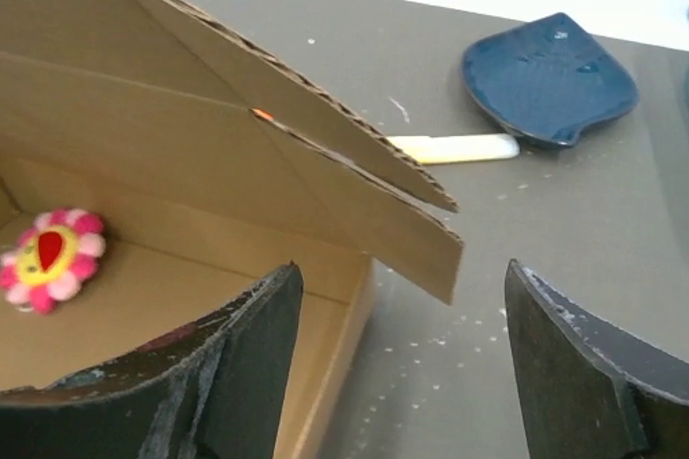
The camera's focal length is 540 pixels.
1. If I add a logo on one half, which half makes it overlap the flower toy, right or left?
Left
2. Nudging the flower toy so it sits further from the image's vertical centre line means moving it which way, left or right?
Left
